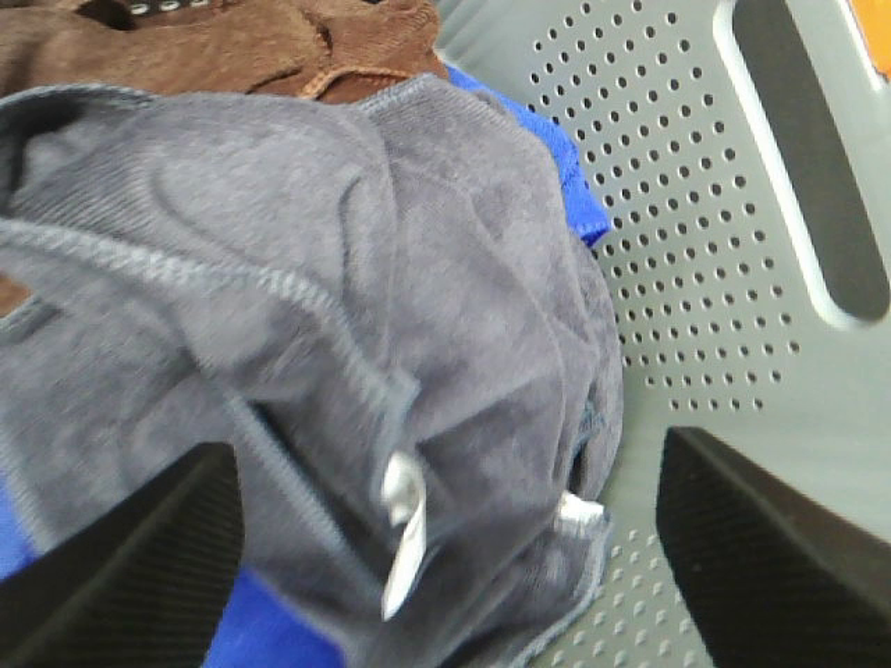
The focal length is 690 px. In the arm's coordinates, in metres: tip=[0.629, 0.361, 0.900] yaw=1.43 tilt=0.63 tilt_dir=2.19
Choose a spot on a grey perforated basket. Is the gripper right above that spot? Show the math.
Grey perforated basket: at (741, 258)
Where the gripper would land: (366, 454)
Gap right in the picture ~ 0.158 m
Gap up in the picture ~ 0.058 m
Picture right, in the arm's axes = (cos(yaw), sin(yaw)) = (cos(1.43), sin(1.43)) = (0.140, 0.990)
Picture up, in the arm's axes = (-sin(yaw), cos(yaw)) = (-0.990, 0.140)
Move = gap right * picture right + gap up * picture up = 0.158 * (0.140, 0.990) + 0.058 * (-0.990, 0.140) = (-0.035, 0.165) m
Goal = tip + move = (0.629, 0.361) + (-0.035, 0.165) = (0.594, 0.526) m
Length of the move = sqrt((-0.035)**2 + 0.165**2) = 0.169 m
Lined up (within 0.02 m)? 0.169 >= 0.02, so no
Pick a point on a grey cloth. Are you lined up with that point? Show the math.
Grey cloth: at (320, 288)
Where the gripper would land: (366, 454)
Gap right in the picture ~ -0.002 m
Gap up in the picture ~ 0.038 m
Picture right, in the arm's axes = (cos(yaw), sin(yaw)) = (cos(1.43), sin(1.43)) = (0.140, 0.990)
Picture up, in the arm's axes = (-sin(yaw), cos(yaw)) = (-0.990, 0.140)
Move = gap right * picture right + gap up * picture up = -0.002 * (0.140, 0.990) + 0.038 * (-0.990, 0.140) = (-0.038, 0.003) m
Goal = tip + move = (0.629, 0.361) + (-0.038, 0.003) = (0.591, 0.364) m
Length of the move = sqrt((-0.038)**2 + 0.003**2) = 0.038 m
Lined up (within 0.02 m)? 0.038 >= 0.02, so no
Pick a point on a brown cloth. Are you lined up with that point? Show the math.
Brown cloth: at (332, 52)
Where the gripper would land: (366, 454)
Gap right in the picture ~ 0.015 m (measured parallel to the ground, though from here the point appears left of the landing spot)
Gap up in the picture ~ 0.120 m
Picture right, in the arm's axes = (cos(yaw), sin(yaw)) = (cos(1.43), sin(1.43)) = (0.140, 0.990)
Picture up, in the arm's axes = (-sin(yaw), cos(yaw)) = (-0.990, 0.140)
Move = gap right * picture right + gap up * picture up = 0.015 * (0.140, 0.990) + 0.120 * (-0.990, 0.140) = (-0.117, 0.032) m
Goal = tip + move = (0.629, 0.361) + (-0.117, 0.032) = (0.512, 0.393) m
Length of the move = sqrt((-0.117)**2 + 0.032**2) = 0.121 m
Lined up (within 0.02 m)? 0.121 >= 0.02, so no
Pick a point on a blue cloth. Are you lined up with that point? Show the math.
Blue cloth: at (586, 216)
Where the gripper would land: (366, 454)
Gap right in the picture ~ 0.134 m
Gap up in the picture ~ 0.080 m
Picture right, in the arm's axes = (cos(yaw), sin(yaw)) = (cos(1.43), sin(1.43)) = (0.140, 0.990)
Picture up, in the arm's axes = (-sin(yaw), cos(yaw)) = (-0.990, 0.140)
Move = gap right * picture right + gap up * picture up = 0.134 * (0.140, 0.990) + 0.080 * (-0.990, 0.140) = (-0.060, 0.144) m
Goal = tip + move = (0.629, 0.361) + (-0.060, 0.144) = (0.569, 0.505) m
Length of the move = sqrt((-0.060)**2 + 0.144**2) = 0.156 m
Lined up (within 0.02 m)? 0.156 >= 0.02, so no
